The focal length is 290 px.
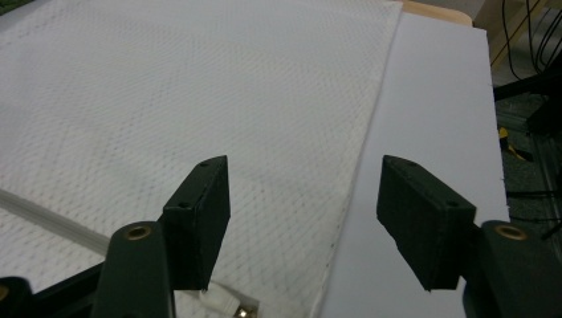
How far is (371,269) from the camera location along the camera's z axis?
0.17 m

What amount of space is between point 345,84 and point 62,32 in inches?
12.05

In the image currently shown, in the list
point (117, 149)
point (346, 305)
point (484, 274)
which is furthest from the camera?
point (117, 149)

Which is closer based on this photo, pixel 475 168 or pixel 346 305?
pixel 346 305

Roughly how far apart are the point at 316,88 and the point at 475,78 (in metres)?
0.17

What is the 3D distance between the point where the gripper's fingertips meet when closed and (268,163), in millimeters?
103

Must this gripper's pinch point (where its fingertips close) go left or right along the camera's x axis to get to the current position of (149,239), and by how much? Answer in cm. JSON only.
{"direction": "left", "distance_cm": 3.8}

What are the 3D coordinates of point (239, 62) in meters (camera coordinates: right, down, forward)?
(-0.041, -0.096, 0.289)

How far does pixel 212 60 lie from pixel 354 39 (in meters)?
0.16

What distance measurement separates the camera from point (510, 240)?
62 mm

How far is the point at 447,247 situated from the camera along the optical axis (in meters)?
0.07

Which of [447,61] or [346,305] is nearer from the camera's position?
[346,305]

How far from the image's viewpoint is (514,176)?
1000 mm

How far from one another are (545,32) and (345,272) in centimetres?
184.6

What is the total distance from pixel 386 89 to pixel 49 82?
1.018ft

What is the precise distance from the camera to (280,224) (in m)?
0.18

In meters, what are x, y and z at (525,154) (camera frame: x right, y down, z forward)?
(0.915, -0.017, 1.066)

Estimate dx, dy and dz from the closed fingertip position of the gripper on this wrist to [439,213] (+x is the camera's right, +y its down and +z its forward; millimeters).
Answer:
(30, 7, -43)

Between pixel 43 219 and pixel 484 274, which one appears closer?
pixel 484 274

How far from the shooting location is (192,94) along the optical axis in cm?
25.6

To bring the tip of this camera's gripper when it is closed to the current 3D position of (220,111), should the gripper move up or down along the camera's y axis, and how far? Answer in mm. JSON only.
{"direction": "up", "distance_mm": 46}

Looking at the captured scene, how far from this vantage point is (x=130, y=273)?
55 millimetres

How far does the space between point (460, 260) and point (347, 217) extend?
11.9cm

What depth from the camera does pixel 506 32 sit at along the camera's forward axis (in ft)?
4.02

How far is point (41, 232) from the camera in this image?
0.17 meters

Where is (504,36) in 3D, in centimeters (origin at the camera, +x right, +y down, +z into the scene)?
(96.7, -52.9, 123.5)

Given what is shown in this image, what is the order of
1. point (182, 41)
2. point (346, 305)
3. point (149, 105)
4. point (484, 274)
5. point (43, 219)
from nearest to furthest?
point (484, 274) → point (346, 305) → point (43, 219) → point (149, 105) → point (182, 41)
